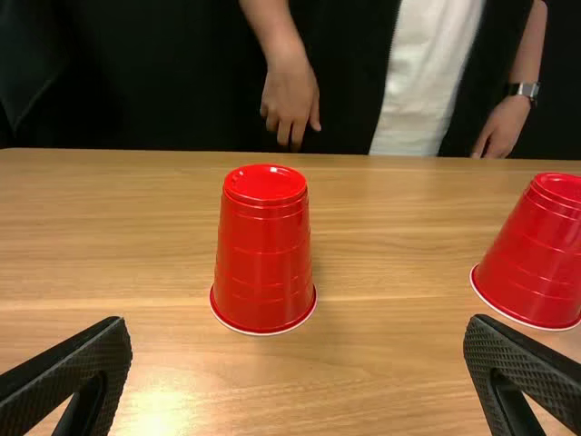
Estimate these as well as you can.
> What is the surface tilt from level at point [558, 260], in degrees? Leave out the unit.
82
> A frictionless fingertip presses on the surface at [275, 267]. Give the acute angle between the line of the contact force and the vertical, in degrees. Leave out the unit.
85
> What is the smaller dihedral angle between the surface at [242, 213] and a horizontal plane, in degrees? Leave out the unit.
81
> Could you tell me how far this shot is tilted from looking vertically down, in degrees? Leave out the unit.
58
